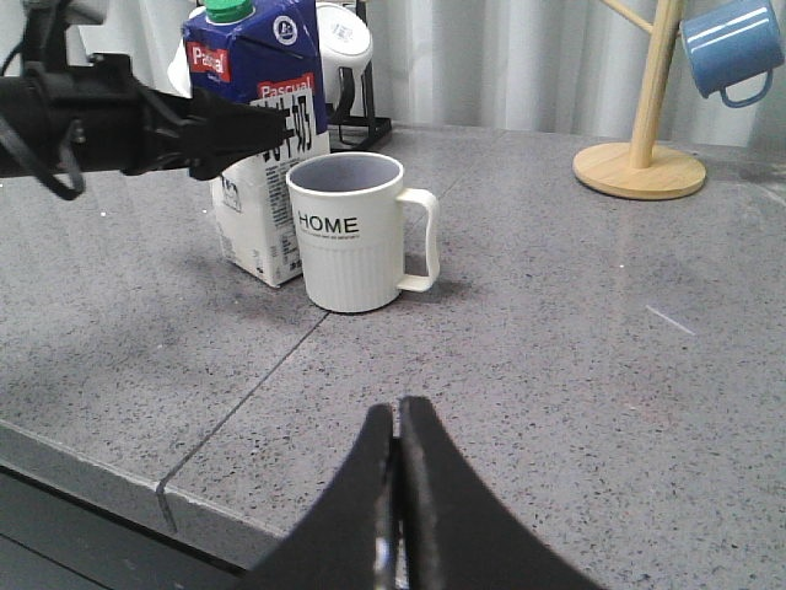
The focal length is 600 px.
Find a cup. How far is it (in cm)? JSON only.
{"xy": [348, 196], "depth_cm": 39.1}
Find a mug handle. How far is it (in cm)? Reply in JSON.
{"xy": [421, 197], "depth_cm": 41.0}
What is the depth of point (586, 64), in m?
0.759
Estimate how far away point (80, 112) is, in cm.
33.1
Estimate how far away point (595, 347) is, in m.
0.396
